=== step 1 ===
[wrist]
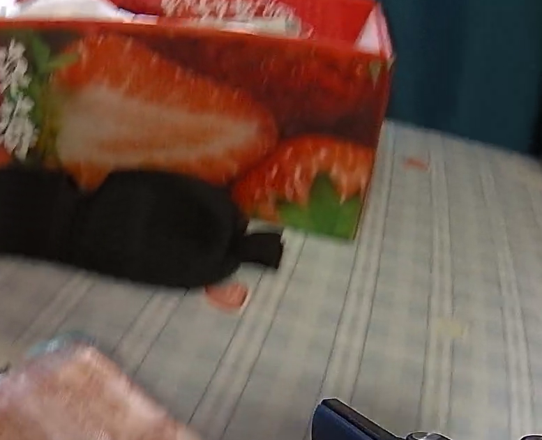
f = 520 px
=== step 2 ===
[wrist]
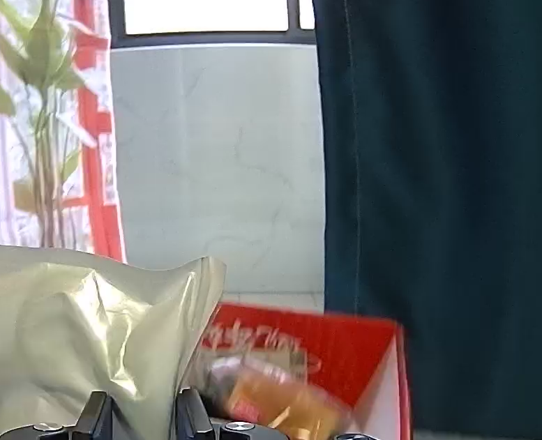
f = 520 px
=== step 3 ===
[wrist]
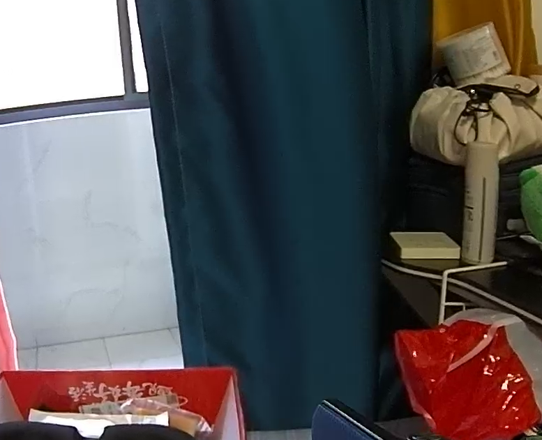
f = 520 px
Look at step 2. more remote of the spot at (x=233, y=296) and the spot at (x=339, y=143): The spot at (x=233, y=296)
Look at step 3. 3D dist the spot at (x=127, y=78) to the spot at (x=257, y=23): 177 cm
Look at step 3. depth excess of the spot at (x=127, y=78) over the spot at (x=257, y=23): 161 cm
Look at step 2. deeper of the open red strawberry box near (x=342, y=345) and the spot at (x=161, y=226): The spot at (x=161, y=226)
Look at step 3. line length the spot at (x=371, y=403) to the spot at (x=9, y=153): 183 cm
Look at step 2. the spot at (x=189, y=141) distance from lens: 201 cm
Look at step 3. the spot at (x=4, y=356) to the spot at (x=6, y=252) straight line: 105 cm
